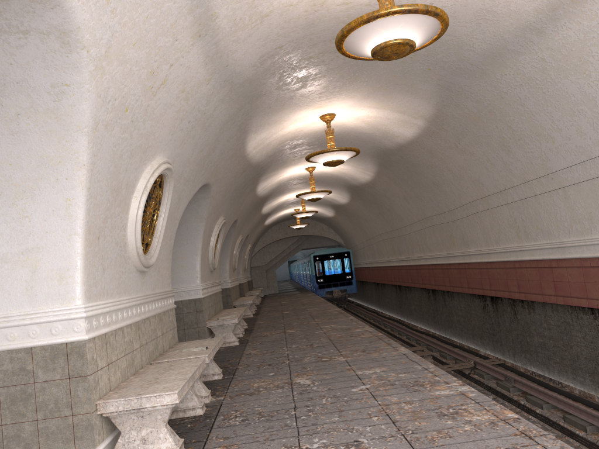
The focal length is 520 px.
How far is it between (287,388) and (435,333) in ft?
31.5

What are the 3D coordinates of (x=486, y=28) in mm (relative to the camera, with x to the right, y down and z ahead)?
(2090, -2181, 5782)

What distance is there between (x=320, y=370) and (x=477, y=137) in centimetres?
453

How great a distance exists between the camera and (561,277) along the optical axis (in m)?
7.63

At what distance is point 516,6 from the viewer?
206 inches

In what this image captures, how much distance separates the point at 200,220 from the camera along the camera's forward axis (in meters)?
9.57

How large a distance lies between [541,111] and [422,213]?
272 inches

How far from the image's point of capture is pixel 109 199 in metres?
4.33

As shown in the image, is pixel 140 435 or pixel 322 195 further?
pixel 322 195

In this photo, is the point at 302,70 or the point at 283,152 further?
the point at 283,152

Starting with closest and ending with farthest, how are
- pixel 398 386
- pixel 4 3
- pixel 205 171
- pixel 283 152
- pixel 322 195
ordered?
pixel 4 3 < pixel 398 386 < pixel 205 171 < pixel 283 152 < pixel 322 195

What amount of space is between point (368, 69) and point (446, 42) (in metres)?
1.35

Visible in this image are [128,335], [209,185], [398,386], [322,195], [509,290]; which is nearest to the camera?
[128,335]

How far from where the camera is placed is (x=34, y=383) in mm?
3765

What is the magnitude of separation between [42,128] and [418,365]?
15.3 feet

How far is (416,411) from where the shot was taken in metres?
4.31

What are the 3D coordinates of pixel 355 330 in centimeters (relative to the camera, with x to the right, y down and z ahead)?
(106, 201, 983)

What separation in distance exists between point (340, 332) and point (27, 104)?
742 centimetres

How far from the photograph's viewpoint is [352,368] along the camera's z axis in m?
6.41

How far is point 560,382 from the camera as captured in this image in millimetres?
8059

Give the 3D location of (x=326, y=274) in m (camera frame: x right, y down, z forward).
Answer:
(1.38, 2.55, 26.40)

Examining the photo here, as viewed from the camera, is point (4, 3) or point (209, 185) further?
point (209, 185)

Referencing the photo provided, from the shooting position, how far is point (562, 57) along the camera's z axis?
5.57m
